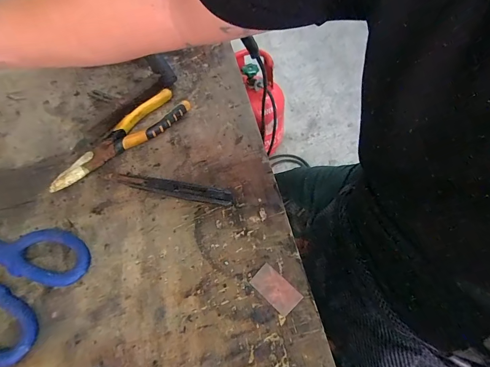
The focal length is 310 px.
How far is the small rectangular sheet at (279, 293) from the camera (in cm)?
28.4
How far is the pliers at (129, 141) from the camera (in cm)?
38.9
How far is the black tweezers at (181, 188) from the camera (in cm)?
34.8
